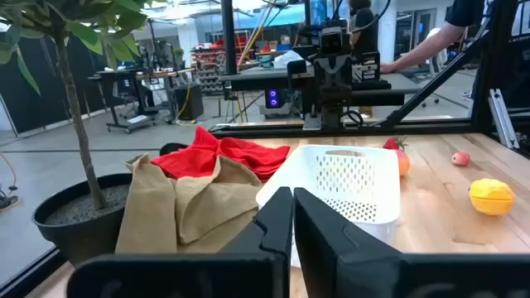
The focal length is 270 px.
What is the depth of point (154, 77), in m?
3.734
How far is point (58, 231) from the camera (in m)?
0.266
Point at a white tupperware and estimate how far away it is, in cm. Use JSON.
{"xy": [352, 186], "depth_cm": 40.4}
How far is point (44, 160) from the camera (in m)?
2.837
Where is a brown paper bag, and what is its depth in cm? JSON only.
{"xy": [186, 205], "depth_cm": 32.3}
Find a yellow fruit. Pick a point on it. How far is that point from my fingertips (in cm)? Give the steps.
Where the fingertips would meet: at (292, 198), depth ≈ 11.0 cm
Yellow fruit: at (492, 197), depth ≈ 34.7 cm
Forward = object depth − fingertip depth = 34.7 − 11.0 = 23.7 cm
Right of the fingertips ≈ 28.4 cm
Down from the fingertips ≈ 4.1 cm
Total distance = √(forward² + right² + down²) = √(23.7² + 28.4² + 4.1²) = 37.2 cm
